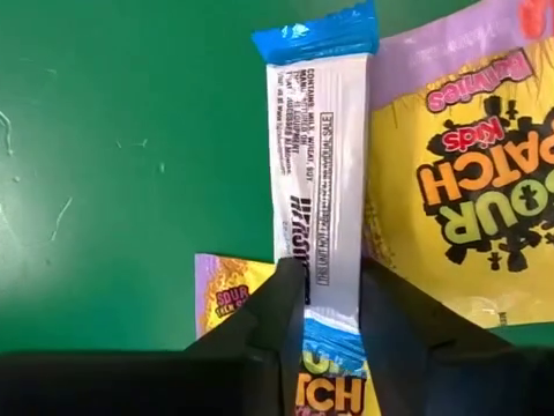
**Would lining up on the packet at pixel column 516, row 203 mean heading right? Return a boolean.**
true

